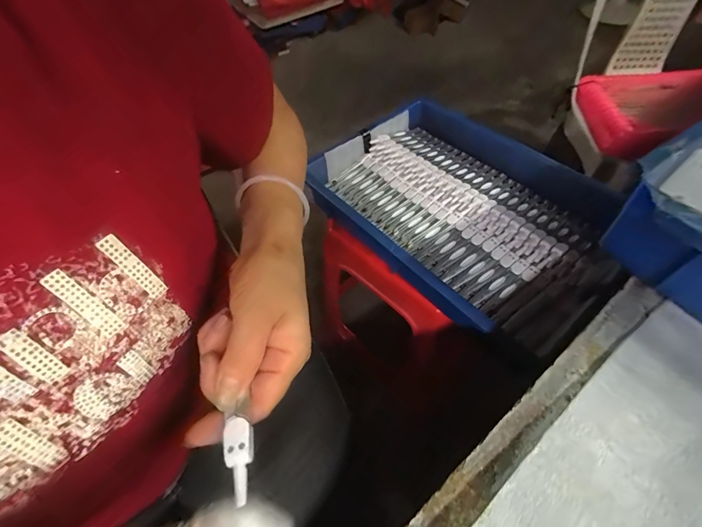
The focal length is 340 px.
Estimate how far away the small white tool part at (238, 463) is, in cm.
18.5
